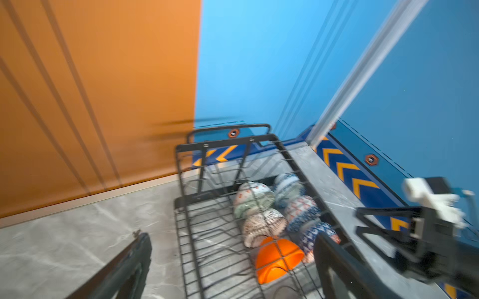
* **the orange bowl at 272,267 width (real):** 0.093 m.
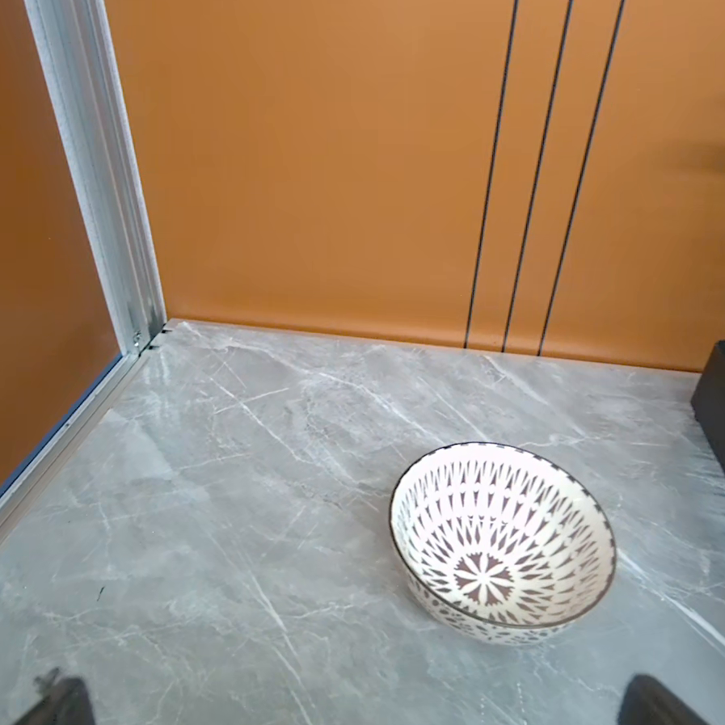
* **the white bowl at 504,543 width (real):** 0.109 m.
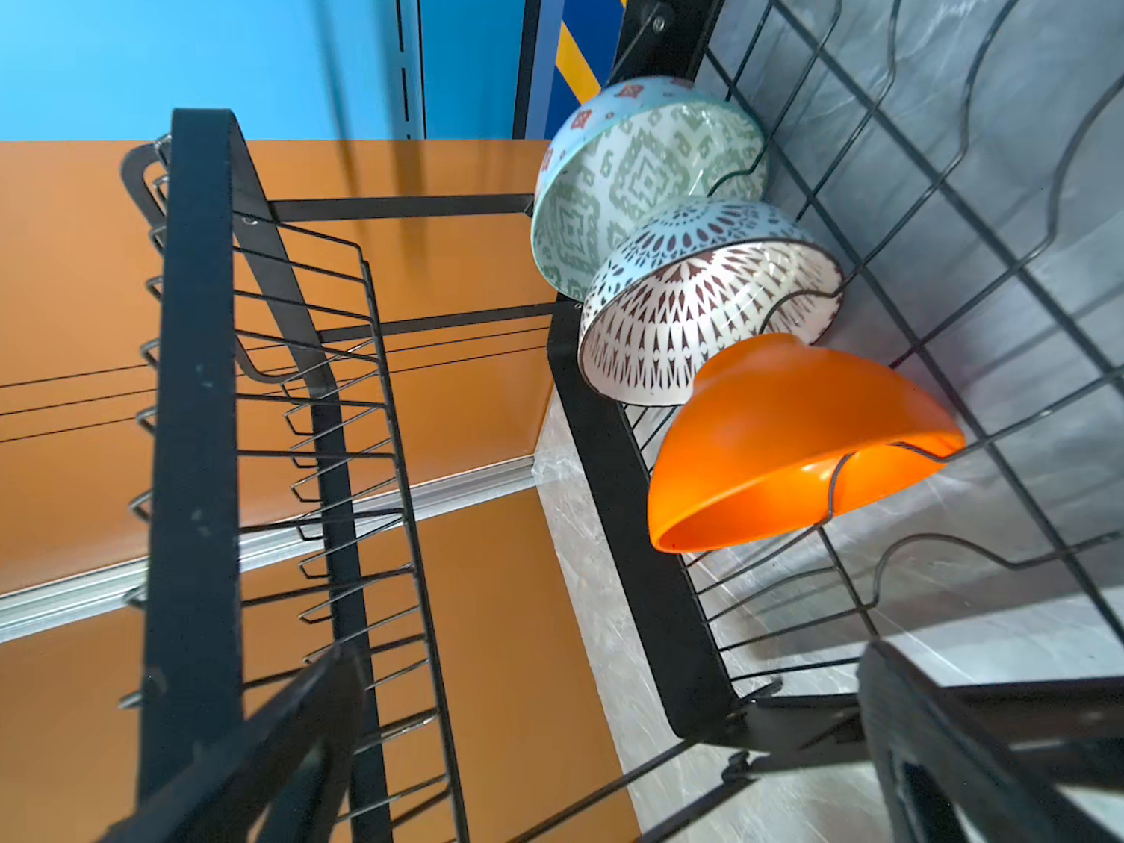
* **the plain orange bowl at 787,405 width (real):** 0.091 m.
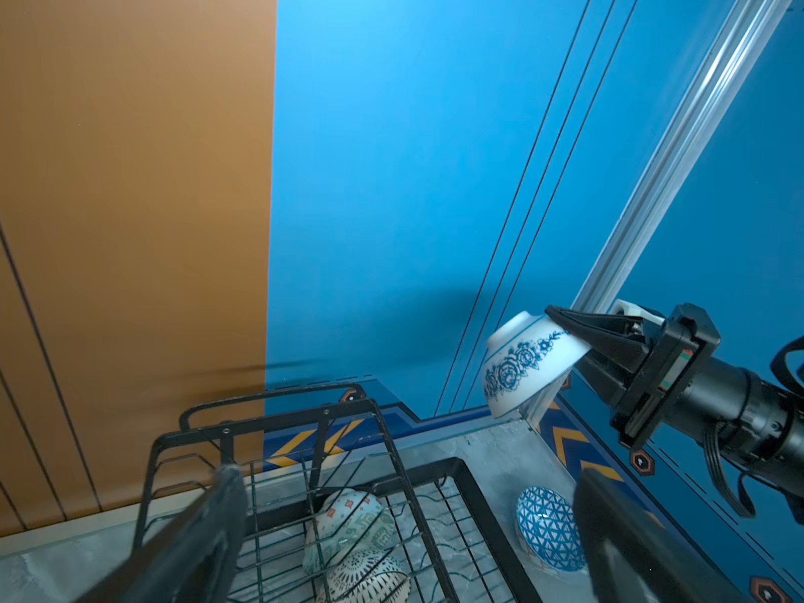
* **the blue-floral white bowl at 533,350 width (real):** 0.081 m.
